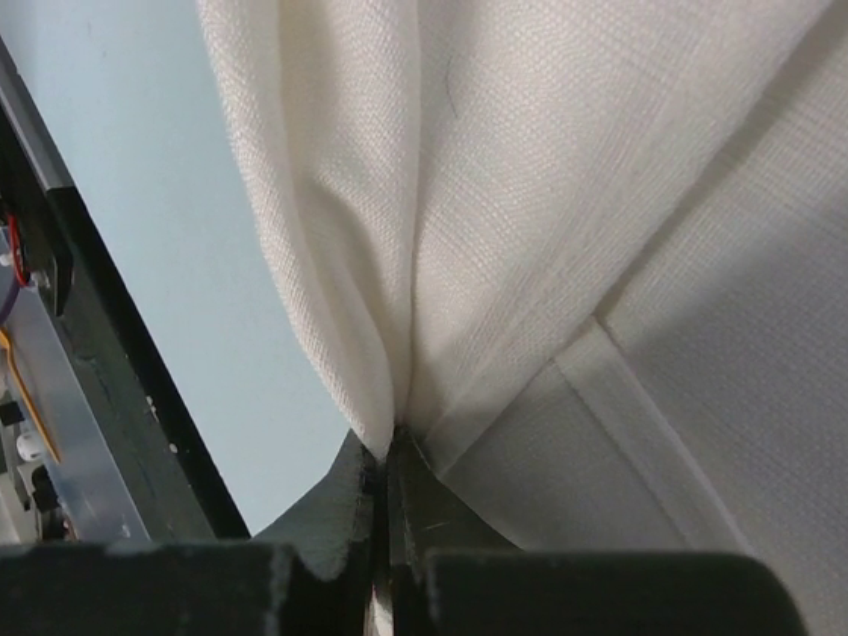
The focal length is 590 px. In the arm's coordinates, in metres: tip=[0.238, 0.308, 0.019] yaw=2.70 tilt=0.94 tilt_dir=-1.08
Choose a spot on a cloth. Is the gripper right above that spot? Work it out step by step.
Cloth: at (562, 230)
Where the gripper would land: (399, 428)
Error right in the image ≈ 0.046 m
Error up in the image ≈ 0.056 m
Image right, in the arm's axes = (cos(yaw), sin(yaw)) = (cos(2.70), sin(2.70)) = (-0.904, 0.427)
Image up, in the arm's axes = (-sin(yaw), cos(yaw)) = (-0.427, -0.904)
Move = error right · image right + error up · image up = 0.046 · (-0.904, 0.427) + 0.056 · (-0.427, -0.904) = (-0.065, -0.031) m
Target = tip + move = (0.238, 0.308) + (-0.065, -0.031) = (0.173, 0.277) m
Length of the move = √((-0.065)² + (-0.031)²) = 0.072 m
Lined up (within 0.02 m)? 0.072 ≥ 0.02, so no
